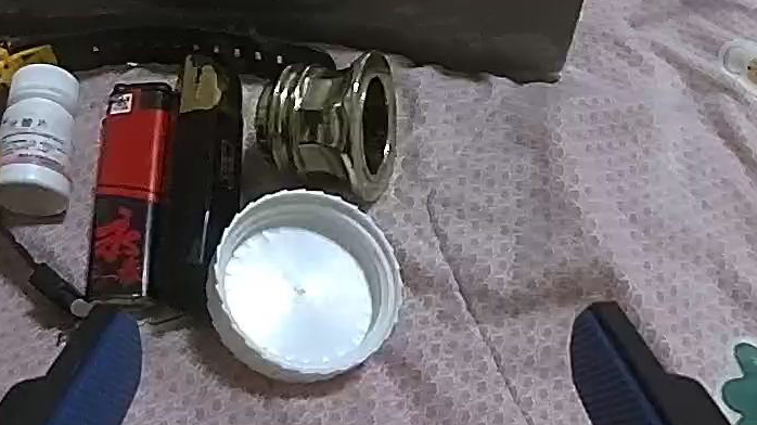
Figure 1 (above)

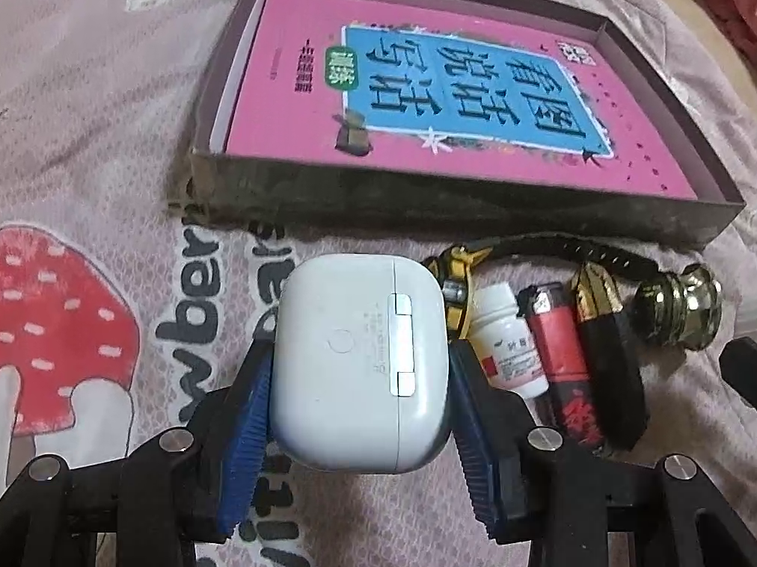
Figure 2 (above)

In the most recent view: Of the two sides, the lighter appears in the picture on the right.
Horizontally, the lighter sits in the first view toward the left.
